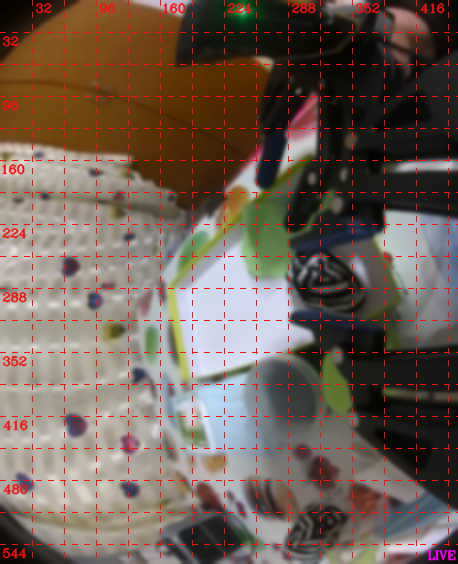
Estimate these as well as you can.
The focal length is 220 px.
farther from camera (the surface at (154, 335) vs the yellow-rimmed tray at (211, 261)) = surface at (154, 335)
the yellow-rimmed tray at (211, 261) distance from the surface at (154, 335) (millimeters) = 257
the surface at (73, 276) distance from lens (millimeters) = 522
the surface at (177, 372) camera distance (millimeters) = 365
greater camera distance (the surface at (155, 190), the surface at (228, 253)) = surface at (155, 190)
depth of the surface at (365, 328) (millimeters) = 69
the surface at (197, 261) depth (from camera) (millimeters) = 298
